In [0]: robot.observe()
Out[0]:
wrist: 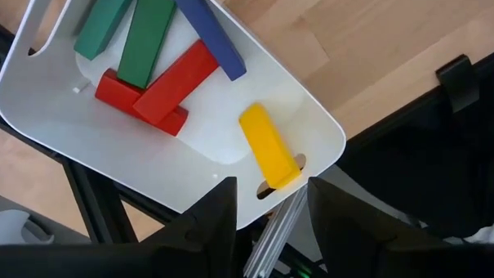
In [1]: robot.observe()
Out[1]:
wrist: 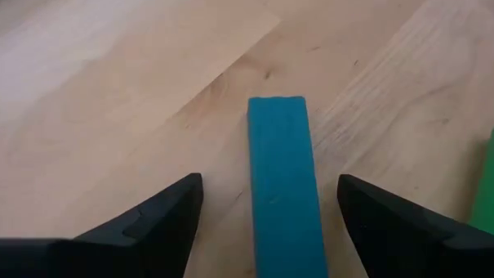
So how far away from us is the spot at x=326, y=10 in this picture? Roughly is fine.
about 13 cm
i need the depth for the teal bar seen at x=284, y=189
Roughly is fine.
about 9 cm
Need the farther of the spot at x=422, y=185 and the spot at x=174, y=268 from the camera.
the spot at x=422, y=185
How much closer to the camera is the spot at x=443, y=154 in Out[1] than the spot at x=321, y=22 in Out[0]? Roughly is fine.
10 cm
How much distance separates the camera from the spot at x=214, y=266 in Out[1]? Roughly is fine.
about 9 cm
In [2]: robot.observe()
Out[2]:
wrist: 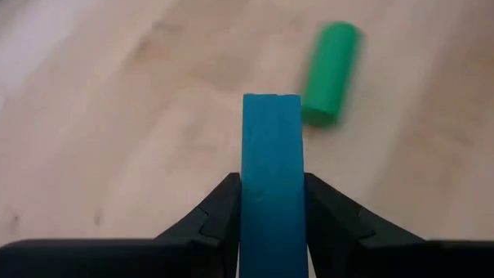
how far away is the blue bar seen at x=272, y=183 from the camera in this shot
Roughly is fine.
about 9 cm
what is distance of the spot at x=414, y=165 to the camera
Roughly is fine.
about 17 cm
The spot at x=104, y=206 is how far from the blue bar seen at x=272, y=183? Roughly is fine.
about 12 cm
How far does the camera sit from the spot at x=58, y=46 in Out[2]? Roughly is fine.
about 18 cm
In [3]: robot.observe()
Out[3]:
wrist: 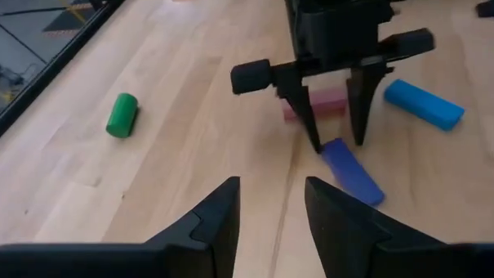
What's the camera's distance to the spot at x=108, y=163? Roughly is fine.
about 35 cm
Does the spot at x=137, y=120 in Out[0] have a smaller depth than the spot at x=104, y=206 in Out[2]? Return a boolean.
false
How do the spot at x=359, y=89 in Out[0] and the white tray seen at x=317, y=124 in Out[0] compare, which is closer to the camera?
the white tray seen at x=317, y=124 in Out[0]
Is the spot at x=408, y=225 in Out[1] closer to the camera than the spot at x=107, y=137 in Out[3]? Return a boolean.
true
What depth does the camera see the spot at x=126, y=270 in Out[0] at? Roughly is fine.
about 4 cm
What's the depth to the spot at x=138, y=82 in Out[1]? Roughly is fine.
about 11 cm
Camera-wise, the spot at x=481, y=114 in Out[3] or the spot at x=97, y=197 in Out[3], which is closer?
the spot at x=481, y=114 in Out[3]
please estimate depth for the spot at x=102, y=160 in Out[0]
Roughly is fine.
about 19 cm
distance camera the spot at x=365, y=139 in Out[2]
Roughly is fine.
about 17 cm
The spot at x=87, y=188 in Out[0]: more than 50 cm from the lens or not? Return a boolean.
false
